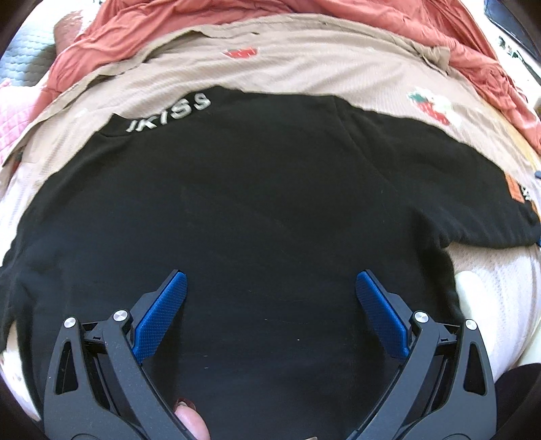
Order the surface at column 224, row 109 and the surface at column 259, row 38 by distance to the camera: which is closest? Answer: surface at column 224, row 109
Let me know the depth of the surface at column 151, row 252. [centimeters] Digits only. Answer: 11.5
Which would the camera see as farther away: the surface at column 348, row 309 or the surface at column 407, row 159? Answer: surface at column 407, row 159
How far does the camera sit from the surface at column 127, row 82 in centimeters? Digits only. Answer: 23.9
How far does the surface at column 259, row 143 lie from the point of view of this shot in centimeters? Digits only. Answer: 15.3
